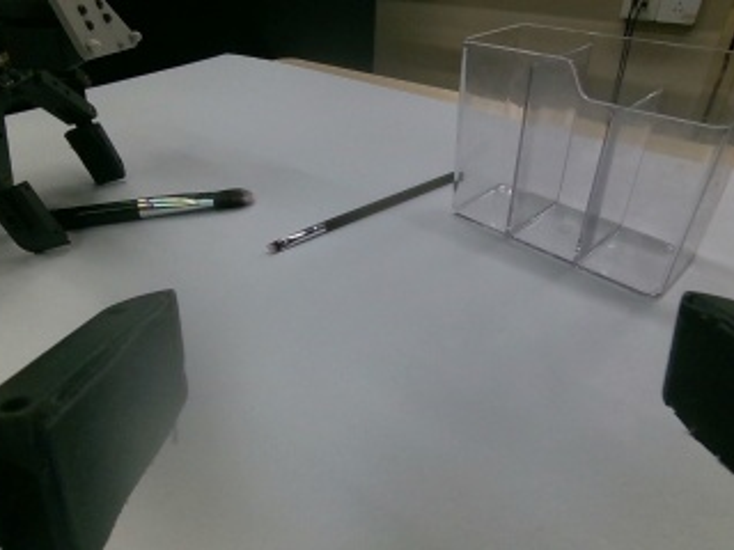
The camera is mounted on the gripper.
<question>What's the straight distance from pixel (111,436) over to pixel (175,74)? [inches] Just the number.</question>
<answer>24.3</answer>
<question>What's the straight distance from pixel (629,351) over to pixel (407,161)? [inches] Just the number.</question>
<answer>8.6</answer>
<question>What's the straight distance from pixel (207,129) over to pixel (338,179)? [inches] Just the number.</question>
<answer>6.4</answer>
